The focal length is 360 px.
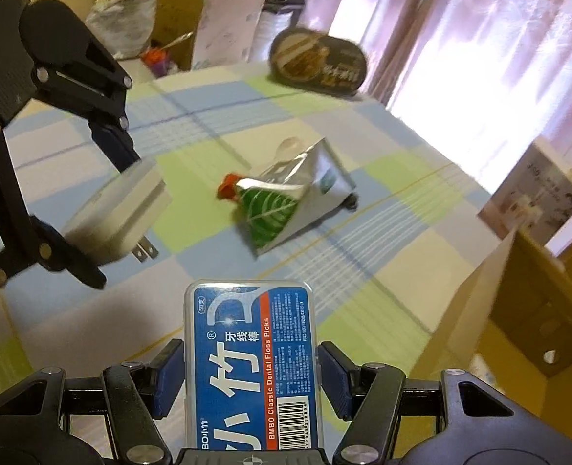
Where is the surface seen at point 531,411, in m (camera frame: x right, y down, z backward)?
(0.321, 0.215, -0.349)

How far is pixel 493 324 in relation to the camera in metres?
0.43

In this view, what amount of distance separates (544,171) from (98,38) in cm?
132.4

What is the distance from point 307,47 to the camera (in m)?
0.66

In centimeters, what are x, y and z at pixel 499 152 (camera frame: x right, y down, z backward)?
(89.9, -34.5, -133.1)

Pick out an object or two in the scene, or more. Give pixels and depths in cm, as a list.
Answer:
- dental floss box (252, 363): 11.5 cm

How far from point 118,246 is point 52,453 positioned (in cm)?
12.9

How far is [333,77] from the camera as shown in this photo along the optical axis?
2.306ft

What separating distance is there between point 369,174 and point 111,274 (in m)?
0.41

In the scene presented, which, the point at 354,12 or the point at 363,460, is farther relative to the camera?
the point at 354,12

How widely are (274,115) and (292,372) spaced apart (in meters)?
0.54

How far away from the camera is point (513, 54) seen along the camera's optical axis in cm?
113.5

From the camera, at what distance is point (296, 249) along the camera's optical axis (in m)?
0.40

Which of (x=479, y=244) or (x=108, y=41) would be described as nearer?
(x=479, y=244)

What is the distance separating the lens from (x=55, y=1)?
13.4 cm

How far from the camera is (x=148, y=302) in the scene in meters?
0.30

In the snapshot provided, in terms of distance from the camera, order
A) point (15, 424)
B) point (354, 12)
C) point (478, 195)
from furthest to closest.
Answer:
1. point (354, 12)
2. point (478, 195)
3. point (15, 424)

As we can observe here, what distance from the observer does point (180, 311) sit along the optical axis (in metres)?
0.30
